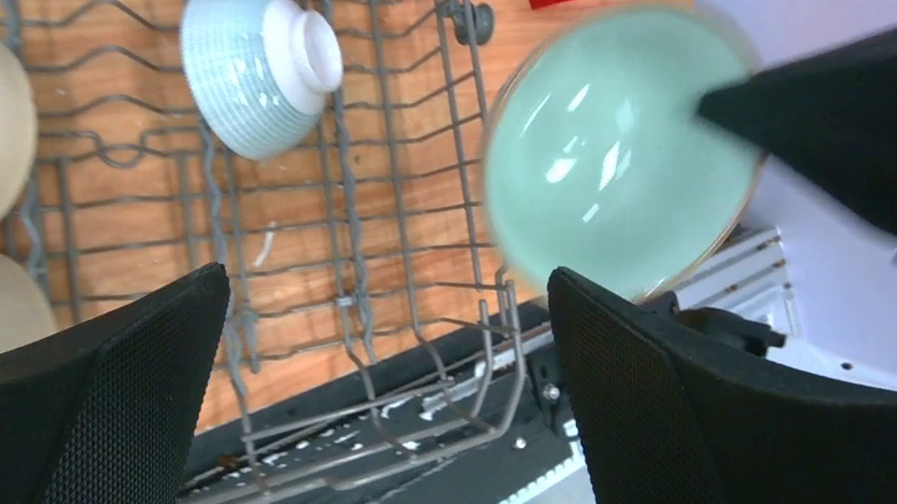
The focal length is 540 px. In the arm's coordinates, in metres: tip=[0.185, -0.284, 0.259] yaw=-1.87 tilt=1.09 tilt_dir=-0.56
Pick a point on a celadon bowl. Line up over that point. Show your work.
Celadon bowl: pixel (621, 181)
Spot straight below the gripper: (230, 284)
Gap right in the picture ≈ 0.115 m
Gap up in the picture ≈ 0.043 m
Picture right, in the arm's axes = (cos(yaw), sin(yaw)) = (cos(-1.87), sin(-1.87)) = (-0.295, -0.956)
Picture up, in the arm's axes = (-sin(yaw), cos(yaw)) = (0.956, -0.295)
Move = gap right * picture right + gap up * picture up = 0.115 * (-0.295, -0.956) + 0.043 * (0.956, -0.295) = (0.007, -0.123) m
New position = tip + move = (0.185, -0.284) + (0.007, -0.123) = (0.192, -0.407) m
Length of the move = sqrt(0.007^2 + (-0.123)^2) = 0.123 m
Already lined up (within 0.02 m)? 0.123 >= 0.02, so no
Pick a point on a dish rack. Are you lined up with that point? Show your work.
Dish rack: pixel (138, 183)
Spot straight below the gripper: (230, 284)
Gap right in the picture ≈ -0.063 m
Gap up in the picture ≈ 0.064 m
Picture right, in the arm's axes = (cos(yaw), sin(yaw)) = (cos(-1.87), sin(-1.87)) = (-0.295, -0.956)
Picture up, in the arm's axes = (-sin(yaw), cos(yaw)) = (0.956, -0.295)
Move = gap right * picture right + gap up * picture up = -0.063 * (-0.295, -0.956) + 0.064 * (0.956, -0.295) = (0.080, 0.041) m
New position = tip + move = (0.185, -0.284) + (0.080, 0.041) = (0.265, -0.243) m
Length of the move = sqrt(0.080^2 + 0.041^2) = 0.090 m
Lined up (within 0.02 m)? 0.090 >= 0.02, so no
